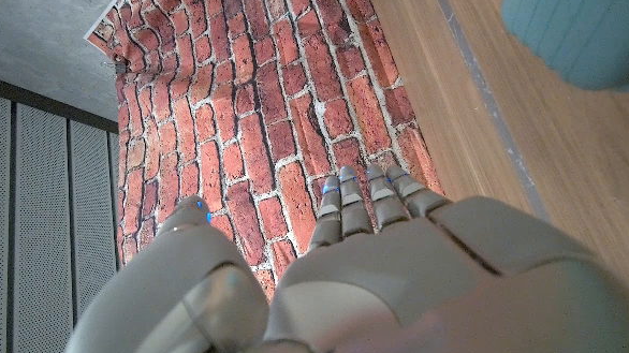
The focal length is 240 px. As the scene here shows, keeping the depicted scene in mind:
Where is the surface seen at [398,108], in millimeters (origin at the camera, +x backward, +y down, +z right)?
(-538, -140, 190)

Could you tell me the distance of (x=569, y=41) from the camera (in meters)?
0.101

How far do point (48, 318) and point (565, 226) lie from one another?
1.620 meters

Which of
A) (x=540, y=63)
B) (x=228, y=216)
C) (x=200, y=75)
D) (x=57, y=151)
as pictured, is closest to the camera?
(x=540, y=63)

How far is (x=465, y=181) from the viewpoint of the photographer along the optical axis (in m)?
0.370

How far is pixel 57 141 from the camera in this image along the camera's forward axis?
3.958 feet

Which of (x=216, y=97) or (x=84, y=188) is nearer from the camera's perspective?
(x=216, y=97)

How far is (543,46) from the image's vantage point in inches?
4.49

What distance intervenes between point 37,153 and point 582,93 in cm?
176.4

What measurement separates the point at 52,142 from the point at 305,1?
1.397 m

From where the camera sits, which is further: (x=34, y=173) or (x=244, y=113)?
(x=34, y=173)

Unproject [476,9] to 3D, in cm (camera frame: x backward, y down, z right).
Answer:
(-22.8, -14.7, 15.4)

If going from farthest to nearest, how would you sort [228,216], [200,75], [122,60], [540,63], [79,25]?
[79,25] > [122,60] > [200,75] > [228,216] > [540,63]

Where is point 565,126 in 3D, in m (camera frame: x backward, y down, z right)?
(-0.171, -0.034, 0.181)

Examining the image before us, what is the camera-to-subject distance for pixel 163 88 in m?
0.728

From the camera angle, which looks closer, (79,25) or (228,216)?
(228,216)

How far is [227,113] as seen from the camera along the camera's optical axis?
624 millimetres

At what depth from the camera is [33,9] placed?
0.889 metres

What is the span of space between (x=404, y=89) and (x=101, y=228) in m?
1.553

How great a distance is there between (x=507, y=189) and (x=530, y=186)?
0.040 meters

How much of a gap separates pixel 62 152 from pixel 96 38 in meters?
0.645

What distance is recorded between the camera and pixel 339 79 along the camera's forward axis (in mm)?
574

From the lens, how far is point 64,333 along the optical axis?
3.370 ft
